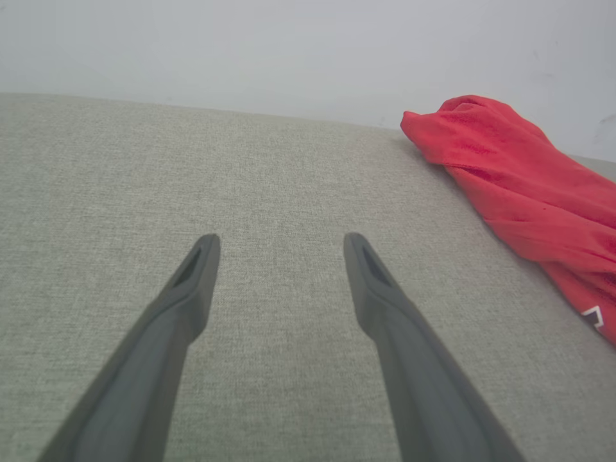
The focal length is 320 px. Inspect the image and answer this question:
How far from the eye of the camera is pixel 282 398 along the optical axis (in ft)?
0.45

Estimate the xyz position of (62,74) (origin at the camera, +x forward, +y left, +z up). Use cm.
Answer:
(42.7, 36.2, 23.1)

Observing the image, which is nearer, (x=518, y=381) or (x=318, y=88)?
(x=518, y=381)

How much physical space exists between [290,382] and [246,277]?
5.9cm

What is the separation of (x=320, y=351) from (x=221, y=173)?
15.4 cm

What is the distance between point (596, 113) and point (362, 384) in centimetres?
77.0

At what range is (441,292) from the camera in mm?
196

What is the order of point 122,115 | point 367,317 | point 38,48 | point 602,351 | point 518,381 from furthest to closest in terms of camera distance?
point 38,48 → point 122,115 → point 602,351 → point 518,381 → point 367,317

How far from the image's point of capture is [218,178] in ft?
0.77

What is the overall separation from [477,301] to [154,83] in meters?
0.50

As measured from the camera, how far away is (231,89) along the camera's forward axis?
1.580 feet

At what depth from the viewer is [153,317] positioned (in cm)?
7.0

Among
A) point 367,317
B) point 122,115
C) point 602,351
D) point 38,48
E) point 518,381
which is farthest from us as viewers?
point 38,48

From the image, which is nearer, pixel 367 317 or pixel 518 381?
pixel 367 317

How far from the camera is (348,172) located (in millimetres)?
277

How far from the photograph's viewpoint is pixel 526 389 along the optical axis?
0.16m

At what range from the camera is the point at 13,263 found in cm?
15.4

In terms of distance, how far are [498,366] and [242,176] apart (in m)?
0.20

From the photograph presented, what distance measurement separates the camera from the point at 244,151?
0.28m

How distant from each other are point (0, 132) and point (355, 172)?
298 mm

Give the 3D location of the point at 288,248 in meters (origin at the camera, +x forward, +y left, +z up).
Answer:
(0.197, 0.013, -0.011)

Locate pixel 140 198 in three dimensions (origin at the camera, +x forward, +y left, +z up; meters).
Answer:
(0.204, 0.113, 0.022)

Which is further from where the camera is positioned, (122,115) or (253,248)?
(122,115)
